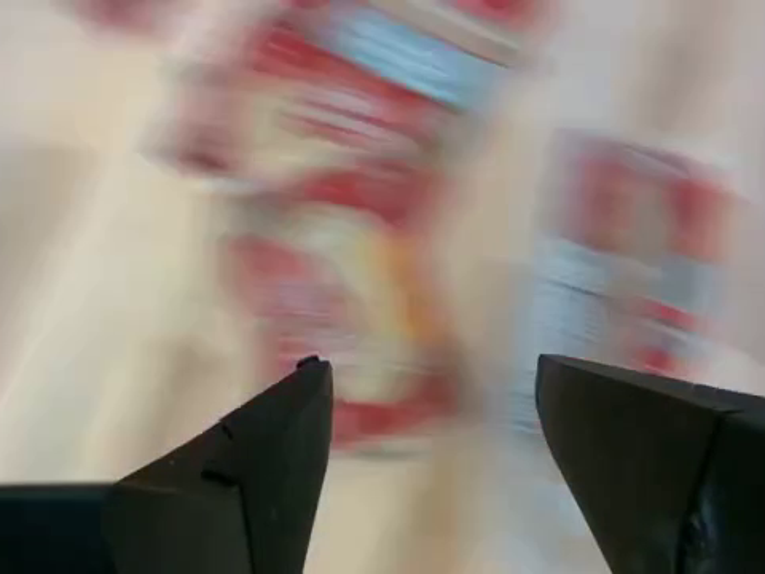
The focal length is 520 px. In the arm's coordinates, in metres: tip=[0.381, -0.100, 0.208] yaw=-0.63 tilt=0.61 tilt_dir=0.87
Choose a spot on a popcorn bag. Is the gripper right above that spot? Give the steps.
Popcorn bag: pixel (329, 118)
Spot straight below the gripper: (386, 412)
Gap right in the picture ~ -0.038 m
Gap up in the picture ~ 0.185 m
Picture right, in the arm's axes = (cos(yaw), sin(yaw)) = (cos(-0.63), sin(-0.63)) = (0.808, -0.589)
Picture up, in the arm's axes = (-sin(yaw), cos(yaw)) = (0.589, 0.808)
Move = gap right * picture right + gap up * picture up = -0.038 * (0.808, -0.589) + 0.185 * (0.589, 0.808) = (0.078, 0.172) m
Goal = tip + move = (0.381, -0.100) + (0.078, 0.172) = (0.459, 0.072) m
Distance to move = sqrt(0.078**2 + 0.172**2) = 0.189 m
Lined up (within 0.02 m)? 0.189 >= 0.02, so no
